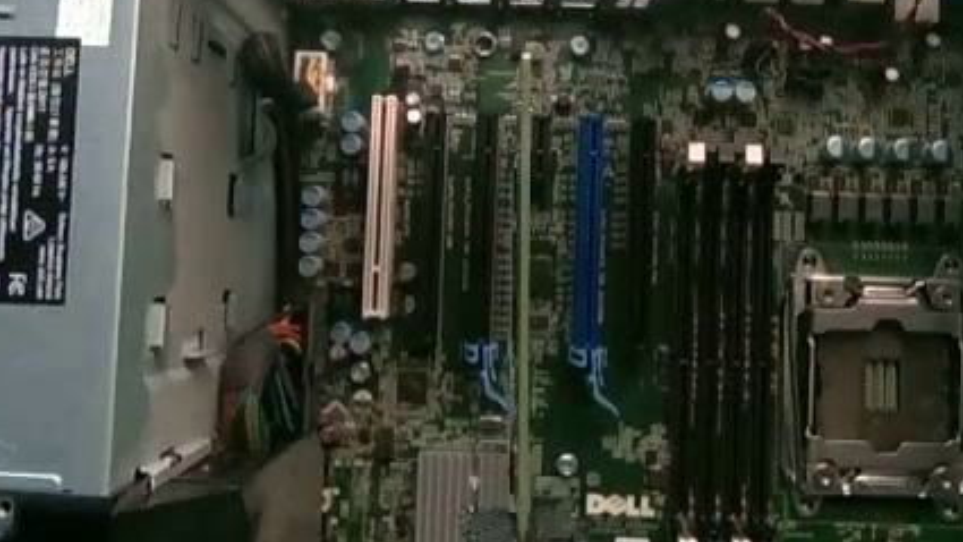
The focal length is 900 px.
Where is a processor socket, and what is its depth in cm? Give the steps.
Pixel: (880, 354)
Endpoints: (880, 277), (888, 494)
Apparent size = sqrt((888 - 880)^2 + (494 - 277)^2) = 217 px
True size ≈ 8.3 cm
Depth = focal length * true size / apparent size = 900 * 8.3 / 217 = 34.4 cm
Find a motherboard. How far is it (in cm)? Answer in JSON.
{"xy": [723, 282], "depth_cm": 35.1}
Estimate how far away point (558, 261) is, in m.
0.35
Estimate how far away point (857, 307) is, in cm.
34.3
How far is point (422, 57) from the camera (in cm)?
36.2
